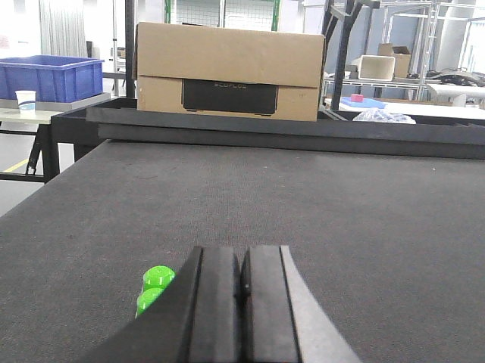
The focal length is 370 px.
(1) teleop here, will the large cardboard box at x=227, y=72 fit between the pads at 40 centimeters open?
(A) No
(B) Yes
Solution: (B) Yes
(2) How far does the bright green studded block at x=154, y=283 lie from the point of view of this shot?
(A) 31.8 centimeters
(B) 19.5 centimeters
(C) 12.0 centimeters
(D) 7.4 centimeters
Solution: (A) 31.8 centimeters
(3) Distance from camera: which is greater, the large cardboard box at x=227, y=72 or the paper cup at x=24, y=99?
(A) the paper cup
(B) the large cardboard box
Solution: (A) the paper cup
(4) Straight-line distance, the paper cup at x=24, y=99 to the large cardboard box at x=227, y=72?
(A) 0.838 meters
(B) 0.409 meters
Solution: (A) 0.838 meters
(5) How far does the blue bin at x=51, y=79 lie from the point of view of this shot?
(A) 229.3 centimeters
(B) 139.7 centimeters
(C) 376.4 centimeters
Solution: (B) 139.7 centimeters
